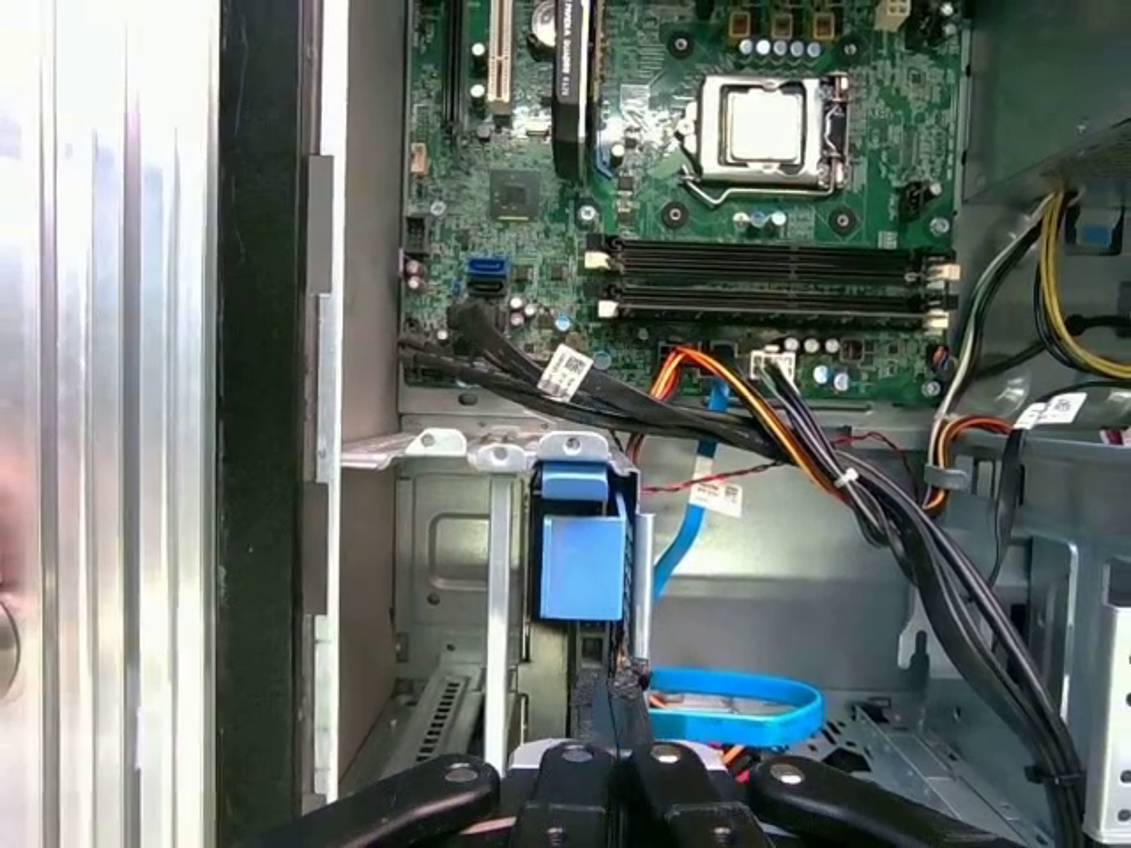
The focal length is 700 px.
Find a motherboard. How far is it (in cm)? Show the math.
Location: (645, 177)
Endpoints: (407, 190), (953, 203)
Apparent span = sqrt((953 - 407)^2 + (203 - 190)^2) = 546 px
Physical span: about 24.2 cm
Depth = focal length * physical span / apparent span = 700 * 24.2 / 546 = 31.0 cm
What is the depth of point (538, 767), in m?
0.113
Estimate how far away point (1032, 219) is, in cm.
29.9
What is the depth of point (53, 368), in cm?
33.3
